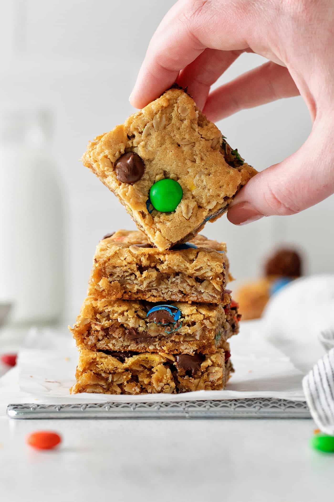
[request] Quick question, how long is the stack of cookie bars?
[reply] 13.0 cm.
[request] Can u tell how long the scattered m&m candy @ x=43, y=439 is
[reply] 1.2 cm.
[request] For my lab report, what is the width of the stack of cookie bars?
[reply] 5.6 cm.
